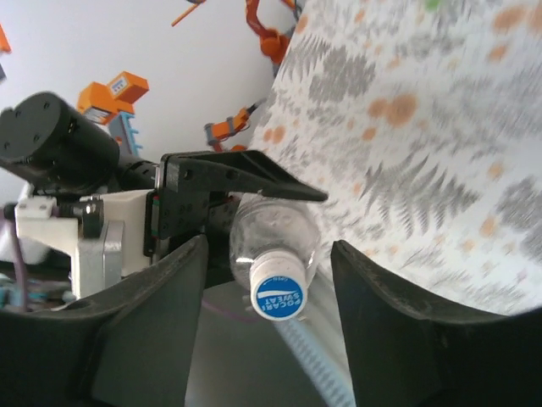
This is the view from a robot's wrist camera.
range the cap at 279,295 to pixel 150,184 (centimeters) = 15.4
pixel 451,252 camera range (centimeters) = 35.6
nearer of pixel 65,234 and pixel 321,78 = pixel 65,234
